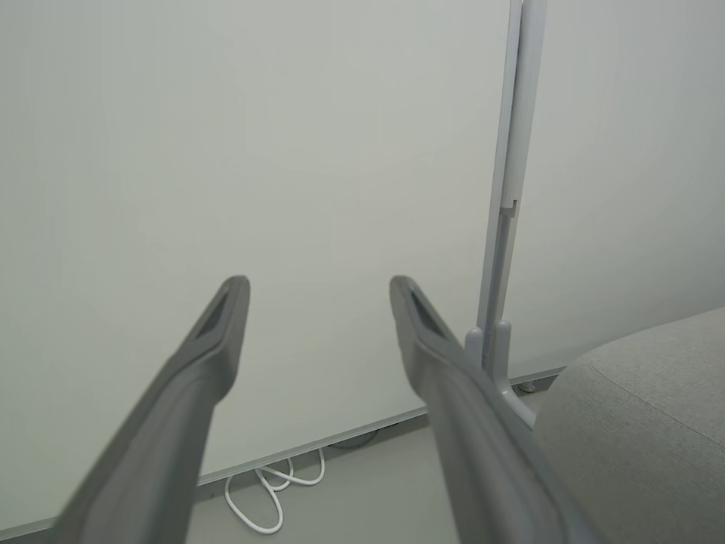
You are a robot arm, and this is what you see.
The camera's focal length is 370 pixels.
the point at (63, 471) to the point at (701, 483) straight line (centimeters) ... 80.4
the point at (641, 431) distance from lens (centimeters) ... 43.1
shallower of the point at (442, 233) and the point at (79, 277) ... point at (79, 277)
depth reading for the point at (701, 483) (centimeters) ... 37.3
